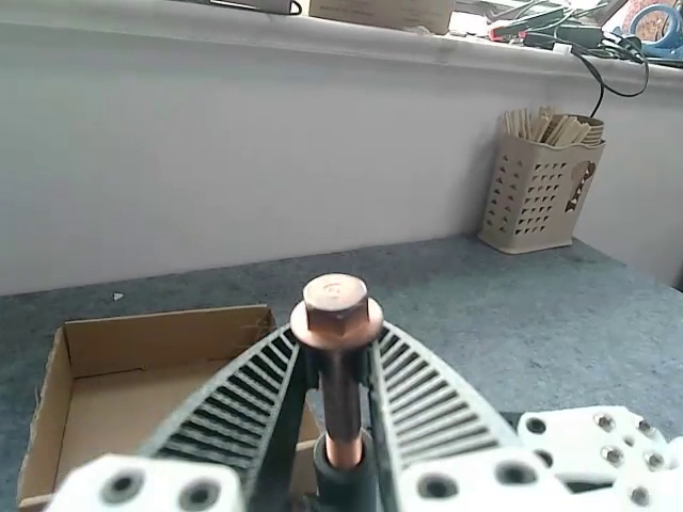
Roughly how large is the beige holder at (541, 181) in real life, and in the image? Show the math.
Physical size: about 15.4 cm
Edge pixels: (528, 250), (551, 146)
Apparent size = sqrt((551 - 528)^2 + (250 - 146)^2) = 107 px
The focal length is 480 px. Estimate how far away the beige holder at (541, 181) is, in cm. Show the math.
Distance = focal length * physical size / apparent size = 480 * 15.4 / 107 = 69.1 cm
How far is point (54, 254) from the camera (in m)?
0.457
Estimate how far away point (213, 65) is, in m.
0.456
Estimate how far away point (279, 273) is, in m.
0.557
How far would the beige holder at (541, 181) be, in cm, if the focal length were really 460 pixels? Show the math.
Distance = focal length * physical size / apparent size = 460 * 15.4 / 107 = 66.2 cm
